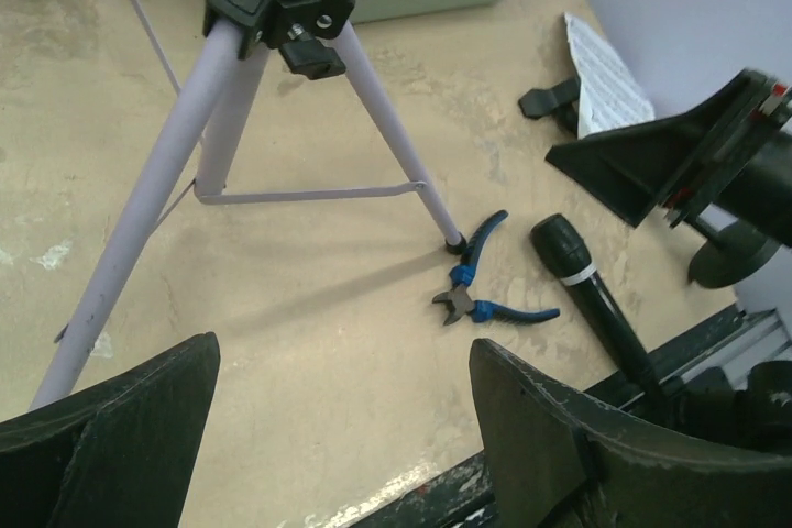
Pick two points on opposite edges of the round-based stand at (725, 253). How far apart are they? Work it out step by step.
Real size ~ 6.3 cm
Edge pixels: (710, 238), (748, 276)
Size in pixels = sqrt((748 - 710)**2 + (276 - 238)**2) = 54 px
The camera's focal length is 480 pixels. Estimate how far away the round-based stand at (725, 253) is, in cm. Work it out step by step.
Distance = focal length * real size / size in pixels = 480 * 6.3 / 54 = 56.0 cm
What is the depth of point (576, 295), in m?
0.503
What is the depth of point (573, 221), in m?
0.561
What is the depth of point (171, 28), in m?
0.412
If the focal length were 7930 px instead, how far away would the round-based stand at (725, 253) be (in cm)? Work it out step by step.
Distance = focal length * real size / size in pixels = 7930 * 6.3 / 54 = 925.2 cm
